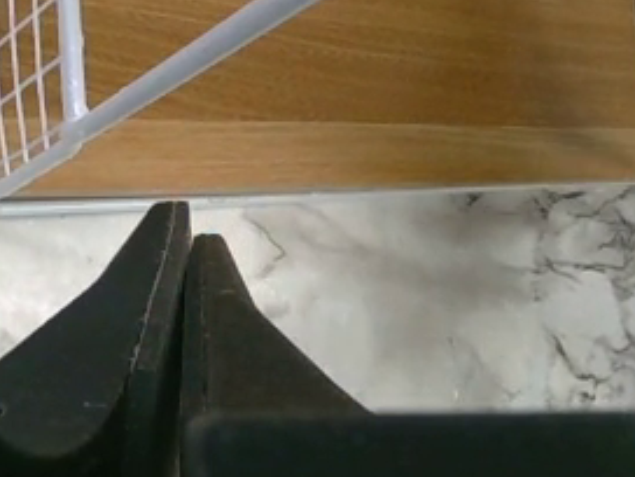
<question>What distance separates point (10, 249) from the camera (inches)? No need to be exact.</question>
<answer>9</answer>
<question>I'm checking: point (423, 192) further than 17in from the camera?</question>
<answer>no</answer>
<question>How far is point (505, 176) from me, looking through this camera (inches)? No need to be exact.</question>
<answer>13</answer>
